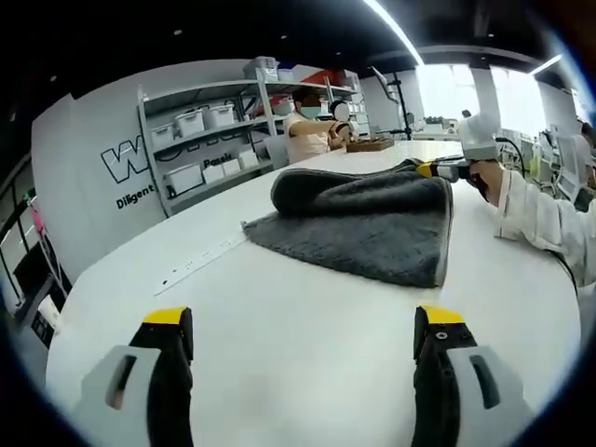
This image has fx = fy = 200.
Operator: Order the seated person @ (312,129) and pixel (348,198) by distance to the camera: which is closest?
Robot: pixel (348,198)
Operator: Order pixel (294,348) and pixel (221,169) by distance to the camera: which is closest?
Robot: pixel (294,348)
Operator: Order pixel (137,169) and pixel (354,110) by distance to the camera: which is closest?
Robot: pixel (137,169)
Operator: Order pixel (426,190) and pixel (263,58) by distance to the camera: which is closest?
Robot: pixel (426,190)
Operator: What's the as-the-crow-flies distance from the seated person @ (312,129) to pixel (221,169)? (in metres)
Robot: about 1.28 m
